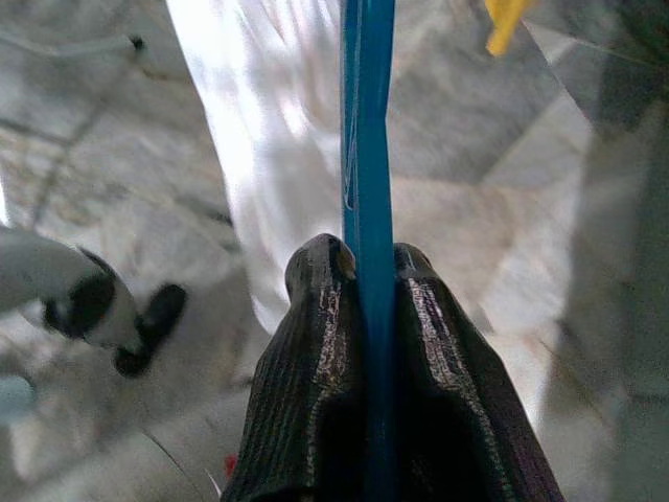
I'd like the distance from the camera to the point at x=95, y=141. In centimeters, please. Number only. 100.3
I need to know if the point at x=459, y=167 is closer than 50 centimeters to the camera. no
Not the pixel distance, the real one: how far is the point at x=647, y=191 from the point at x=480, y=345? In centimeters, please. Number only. 99.3
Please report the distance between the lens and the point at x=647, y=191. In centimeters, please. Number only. 84.4
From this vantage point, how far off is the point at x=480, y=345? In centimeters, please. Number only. 6.5
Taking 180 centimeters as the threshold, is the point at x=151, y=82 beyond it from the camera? no
